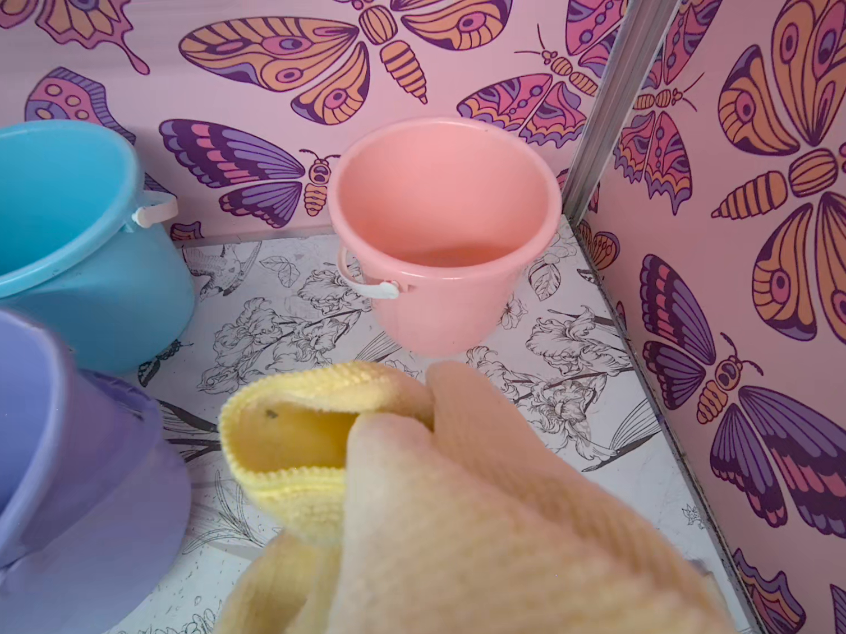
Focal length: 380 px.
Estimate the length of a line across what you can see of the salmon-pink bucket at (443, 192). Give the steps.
Real size: about 19.9 cm
Opposite edges: (337, 165), (519, 278)
Size in pixels = sqrt((519 - 337)^2 + (278 - 165)^2) = 214 px
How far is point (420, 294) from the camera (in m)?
0.327
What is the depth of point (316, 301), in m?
0.508
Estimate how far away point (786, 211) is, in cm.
31.2
